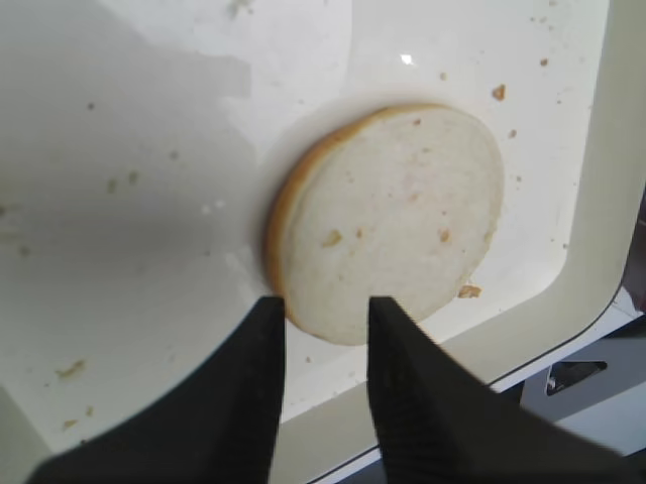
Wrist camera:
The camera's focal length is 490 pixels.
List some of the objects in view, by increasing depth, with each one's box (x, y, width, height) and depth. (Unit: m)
- white tray: [0, 0, 646, 482]; 0.132 m
- round bread slice: [265, 105, 239, 240]; 0.165 m

